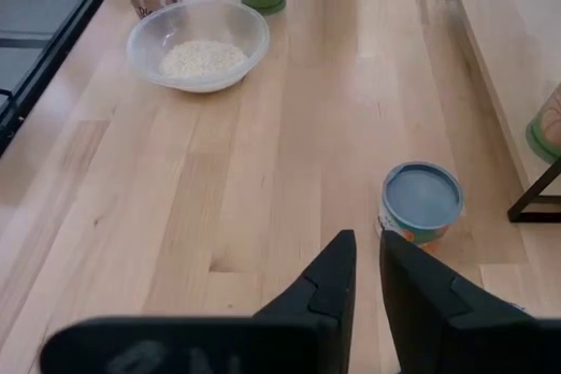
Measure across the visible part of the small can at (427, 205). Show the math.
True size ≈ 6.1 cm
Opposite edges: (383, 191), (457, 215)
Size in the image = √((457 - 383)² + (215 - 191)²) = 78 px
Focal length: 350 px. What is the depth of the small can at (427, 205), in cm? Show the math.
Depth = focal length · true size / size in the image = 350 · 6.1 / 78 = 27.4 cm
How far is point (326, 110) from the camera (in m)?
0.406
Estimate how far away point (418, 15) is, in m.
0.520
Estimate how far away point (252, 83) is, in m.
0.426
